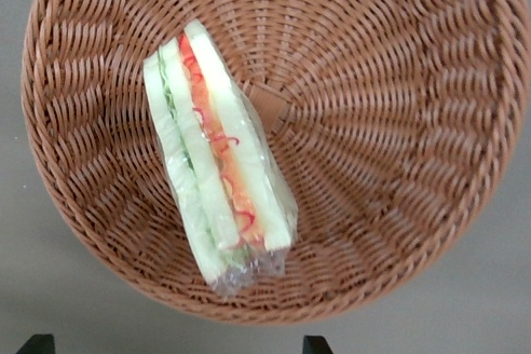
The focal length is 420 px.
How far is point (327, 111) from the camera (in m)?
0.28
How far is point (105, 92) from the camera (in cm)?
28.9
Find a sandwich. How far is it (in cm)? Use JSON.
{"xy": [216, 169], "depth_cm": 21.6}
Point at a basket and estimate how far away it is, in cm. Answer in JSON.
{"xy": [383, 105], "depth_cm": 27.7}
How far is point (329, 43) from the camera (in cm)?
26.6
